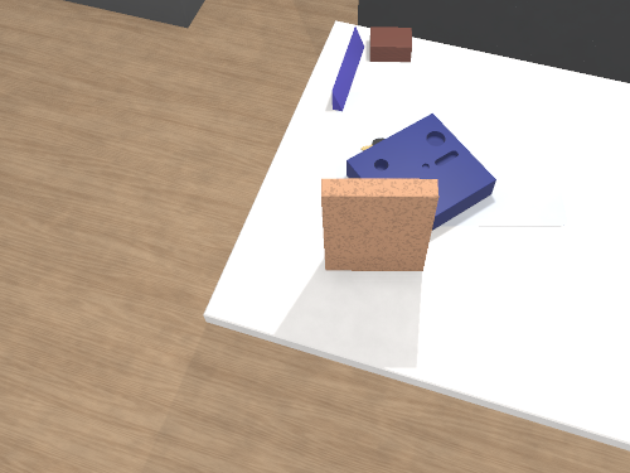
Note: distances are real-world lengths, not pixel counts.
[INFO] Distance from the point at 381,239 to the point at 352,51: 42 cm
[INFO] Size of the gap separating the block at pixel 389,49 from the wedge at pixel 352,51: 1 cm
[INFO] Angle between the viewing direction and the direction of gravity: 29°
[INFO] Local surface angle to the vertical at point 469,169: 90°
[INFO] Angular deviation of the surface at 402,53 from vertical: 1°
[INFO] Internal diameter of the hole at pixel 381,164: 2 cm
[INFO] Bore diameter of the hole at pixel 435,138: 3 cm
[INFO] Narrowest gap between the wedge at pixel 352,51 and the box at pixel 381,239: 28 cm
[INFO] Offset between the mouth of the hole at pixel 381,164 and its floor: 2 cm
